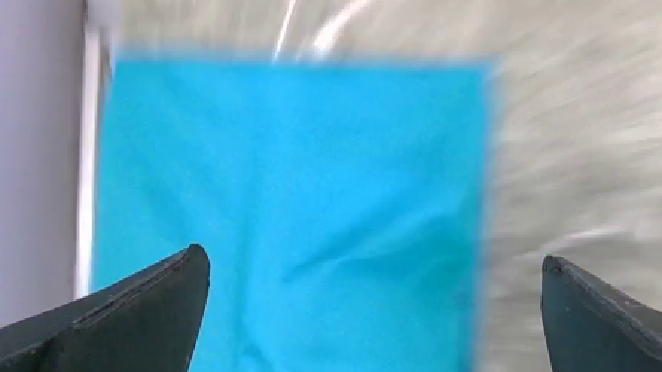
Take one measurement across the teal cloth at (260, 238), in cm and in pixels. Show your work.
Real span ≈ 22.9 cm
Endpoints: (96, 229), (478, 251)
Span in pixels = √((478 − 96)² + (251 − 229)²) = 383 px
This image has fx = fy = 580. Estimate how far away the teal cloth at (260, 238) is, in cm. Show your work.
Distance = focal length × real span / span in pixels = 580 × 22.9 / 383 = 34.7 cm
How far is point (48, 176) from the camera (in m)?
0.359
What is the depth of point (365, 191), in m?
0.332
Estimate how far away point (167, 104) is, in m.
0.349
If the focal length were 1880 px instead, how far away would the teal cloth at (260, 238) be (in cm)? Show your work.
Distance = focal length × real span / span in pixels = 1880 × 22.9 / 383 = 112.4 cm
